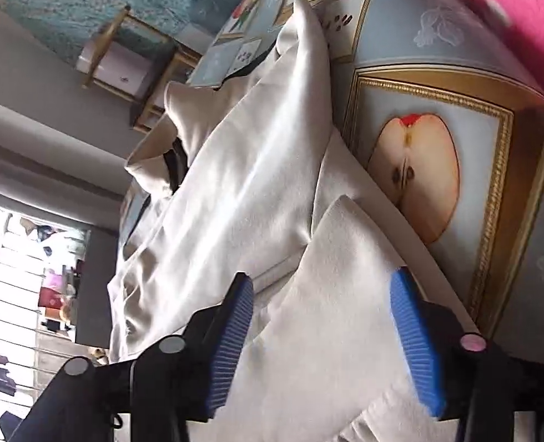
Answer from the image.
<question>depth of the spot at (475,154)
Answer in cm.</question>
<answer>12.2 centimeters.</answer>
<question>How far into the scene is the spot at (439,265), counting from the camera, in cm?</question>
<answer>12.7 centimeters.</answer>
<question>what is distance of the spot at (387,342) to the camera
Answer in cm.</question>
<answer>13.0 centimeters.</answer>
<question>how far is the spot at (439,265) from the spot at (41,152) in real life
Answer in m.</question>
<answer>2.021 meters.</answer>
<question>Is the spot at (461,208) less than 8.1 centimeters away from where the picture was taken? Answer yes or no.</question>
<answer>No.</answer>
